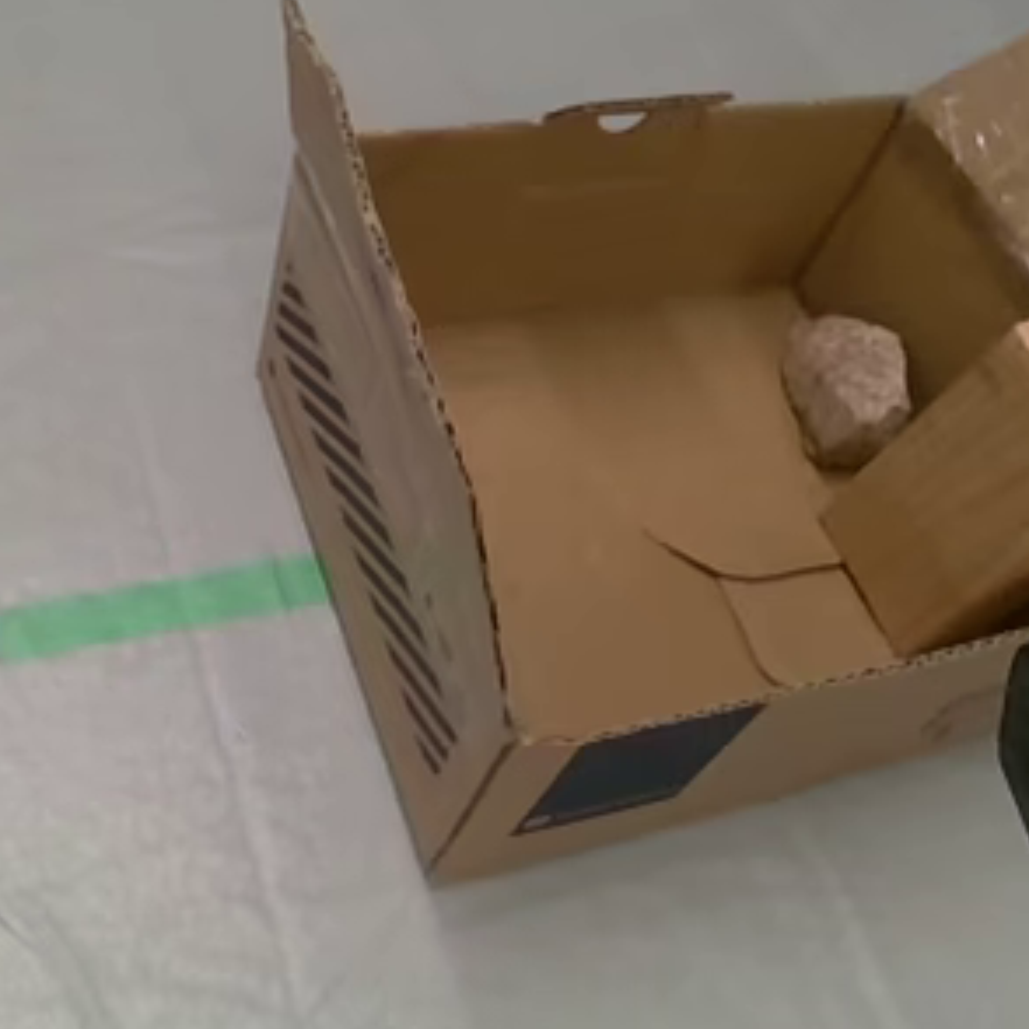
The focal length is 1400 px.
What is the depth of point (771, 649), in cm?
46.8
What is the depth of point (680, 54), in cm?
65.4
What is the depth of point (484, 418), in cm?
50.1
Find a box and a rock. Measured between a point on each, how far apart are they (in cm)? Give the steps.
Box: pixel (607, 628), depth ≈ 46.3 cm
Rock: pixel (841, 365), depth ≈ 50.5 cm
Offset across the image ≈ 13.0 cm
Depth offset = 50.5 - 46.3 = 4.2 cm
Total distance = √(offset across the image² + depth offset²) = √(13.0² + 4.2²) = 13.7 cm
